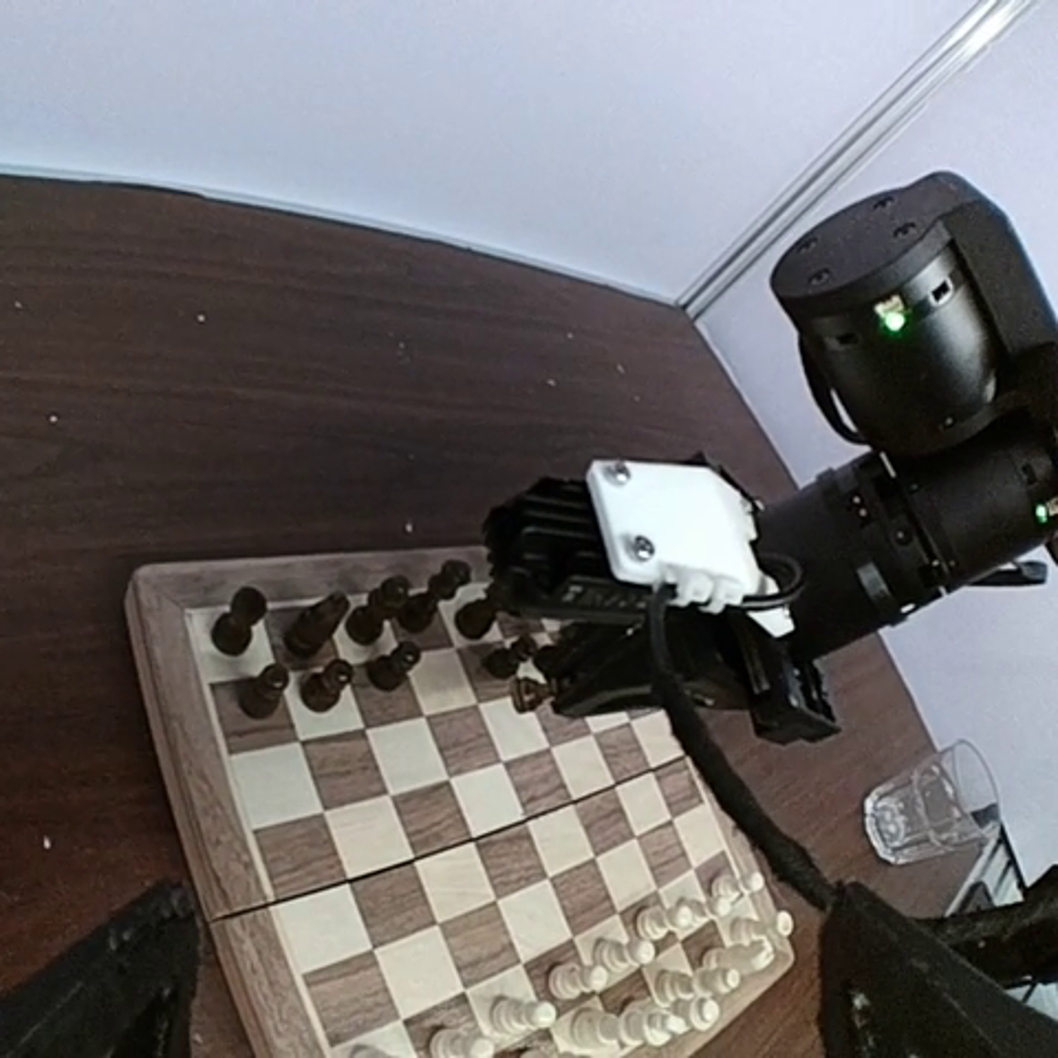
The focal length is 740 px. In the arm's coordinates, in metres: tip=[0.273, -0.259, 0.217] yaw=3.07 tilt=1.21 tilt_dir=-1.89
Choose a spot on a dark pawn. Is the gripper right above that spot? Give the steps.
Dark pawn: pixel (316, 627)
Where the gripper would land: (205, 997)
Offset right in the image ≈ 0.007 m
Offset up in the image ≈ 0.142 m
Image right, in the arm's axes = (cos(yaw), sin(yaw)) = (cos(3.07), sin(3.07)) = (-0.997, 0.072)
Image up, in the arm's axes = (-sin(yaw), cos(yaw)) = (-0.072, -0.997)
Move = offset right × image right + offset up × image up = 0.007 × (-0.997, 0.072) + 0.142 × (-0.072, -0.997) = (-0.017, -0.141) m
New position = tip + move = (0.273, -0.259) + (-0.017, -0.141) = (0.256, -0.400) m
Length of the move = √((-0.017)² + (-0.141)²) = 0.142 m
Lined up (within 0.02 m)? 0.142 ≥ 0.02, so no
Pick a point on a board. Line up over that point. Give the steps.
Board: pixel (419, 847)
Where the gripper would land: (205, 997)
Offset right in the image ≈ 0.073 m
Offset up in the image ≈ 0.073 m
Image right, in the arm's axes = (cos(yaw), sin(yaw)) = (cos(3.07), sin(3.07)) = (-0.997, 0.072)
Image up, in the arm's axes = (-sin(yaw), cos(yaw)) = (-0.072, -0.997)
Move = offset right × image right + offset up × image up = 0.073 × (-0.997, 0.072) + 0.073 × (-0.072, -0.997) = (-0.078, -0.068) m
New position = tip + move = (0.273, -0.259) + (-0.078, -0.068) = (0.195, -0.327) m
Length of the move = √((-0.078)² + (-0.068)²) = 0.103 m
Already lined up (within 0.02 m)? 0.103 ≥ 0.02, so no
